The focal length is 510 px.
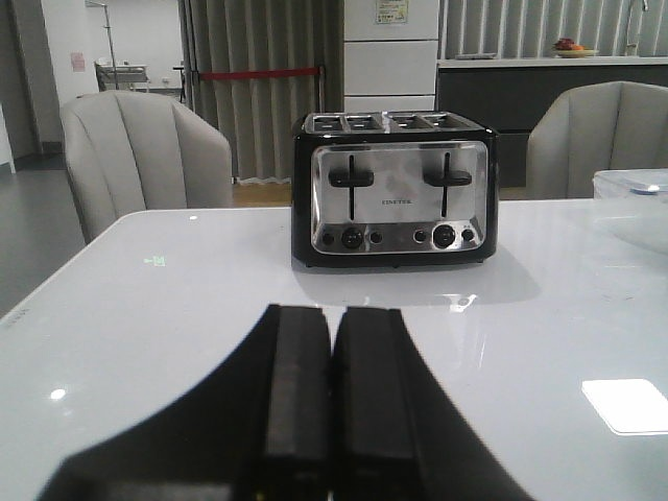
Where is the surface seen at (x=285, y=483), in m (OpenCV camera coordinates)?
(-0.007, 0.035, 0.071)

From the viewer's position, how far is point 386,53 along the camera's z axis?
3.319 meters

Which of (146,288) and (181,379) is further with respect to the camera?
(146,288)

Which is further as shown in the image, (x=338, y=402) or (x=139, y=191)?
(x=139, y=191)

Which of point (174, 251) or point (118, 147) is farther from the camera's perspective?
point (118, 147)

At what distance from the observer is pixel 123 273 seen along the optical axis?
2.158 ft

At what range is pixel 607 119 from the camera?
166.1 cm

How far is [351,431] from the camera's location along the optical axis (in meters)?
0.073

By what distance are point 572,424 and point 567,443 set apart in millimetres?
23

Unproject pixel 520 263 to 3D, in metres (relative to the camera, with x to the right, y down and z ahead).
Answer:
(0.242, 0.047, 0.671)

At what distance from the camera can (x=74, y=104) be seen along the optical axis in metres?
1.442

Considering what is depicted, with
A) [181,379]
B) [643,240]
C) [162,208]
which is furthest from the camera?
[162,208]

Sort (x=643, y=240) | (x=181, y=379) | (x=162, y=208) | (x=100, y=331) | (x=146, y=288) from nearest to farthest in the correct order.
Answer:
(x=181, y=379), (x=100, y=331), (x=146, y=288), (x=643, y=240), (x=162, y=208)

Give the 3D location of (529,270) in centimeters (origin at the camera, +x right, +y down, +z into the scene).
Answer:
(24.6, 5.5, 64.9)

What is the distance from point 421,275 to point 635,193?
1.091 feet

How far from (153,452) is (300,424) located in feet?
0.075

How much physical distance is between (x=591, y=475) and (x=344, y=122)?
534 mm

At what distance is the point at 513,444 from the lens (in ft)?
1.193

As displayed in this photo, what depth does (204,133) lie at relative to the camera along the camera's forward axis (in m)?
1.605

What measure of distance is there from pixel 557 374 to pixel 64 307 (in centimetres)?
50.9

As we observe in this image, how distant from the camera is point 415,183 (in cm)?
62.1

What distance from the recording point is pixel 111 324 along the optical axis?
53.5 centimetres

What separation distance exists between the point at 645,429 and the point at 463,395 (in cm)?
12.9
